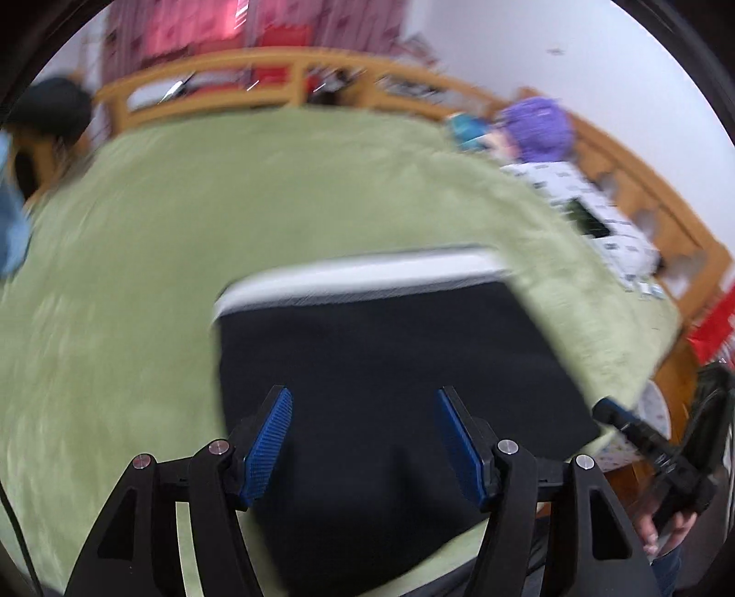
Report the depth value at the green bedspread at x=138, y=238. about 33.0 centimeters
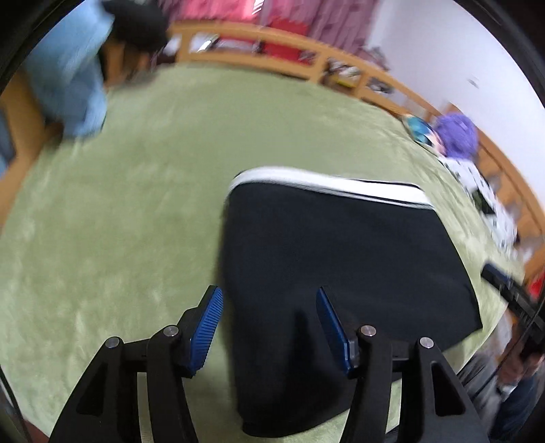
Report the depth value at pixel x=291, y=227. about 19.7 centimeters
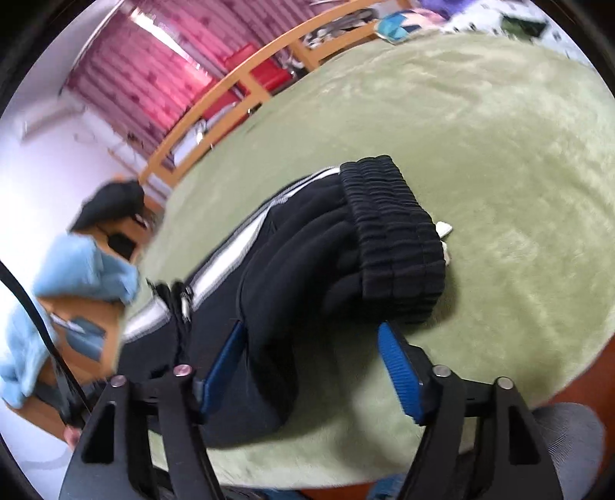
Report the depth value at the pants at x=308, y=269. about 12.6 centimeters
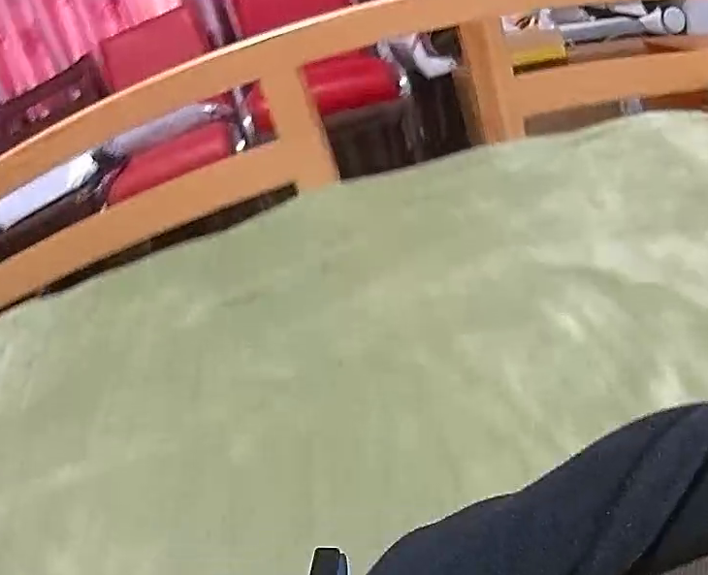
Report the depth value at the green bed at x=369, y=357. about 49.5 centimeters
